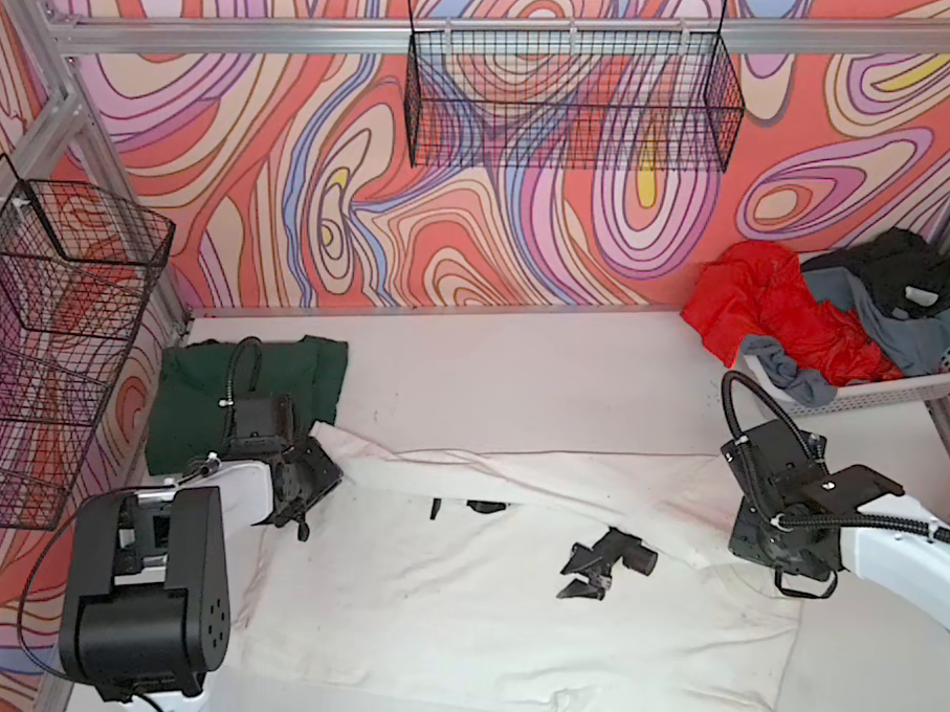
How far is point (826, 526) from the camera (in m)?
0.616
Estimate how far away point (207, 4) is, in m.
0.927
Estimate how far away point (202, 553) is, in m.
0.519
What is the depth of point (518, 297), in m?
1.279
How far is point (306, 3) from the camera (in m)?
0.930
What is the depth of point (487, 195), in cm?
114.0
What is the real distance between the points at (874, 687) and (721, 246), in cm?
66.7
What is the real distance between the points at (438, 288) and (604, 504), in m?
0.479
